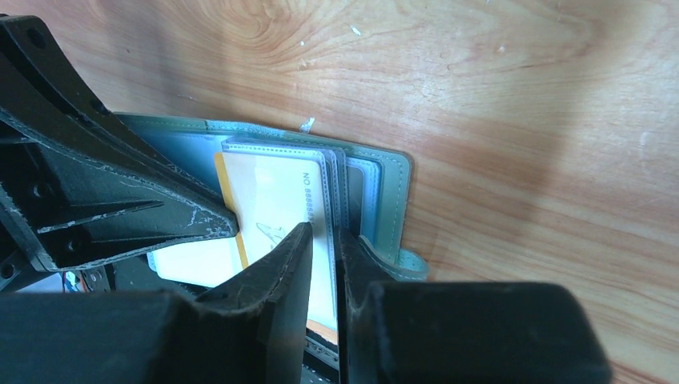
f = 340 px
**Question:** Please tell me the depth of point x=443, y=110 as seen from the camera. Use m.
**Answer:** 0.118 meters

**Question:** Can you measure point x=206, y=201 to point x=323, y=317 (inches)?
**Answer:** 3.2 inches

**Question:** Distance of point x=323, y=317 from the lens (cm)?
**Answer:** 17.3 centimeters

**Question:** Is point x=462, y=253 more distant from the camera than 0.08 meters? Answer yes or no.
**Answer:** yes

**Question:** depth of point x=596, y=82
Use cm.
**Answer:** 9.3 centimeters

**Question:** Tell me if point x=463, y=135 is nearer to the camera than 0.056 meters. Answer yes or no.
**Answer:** no

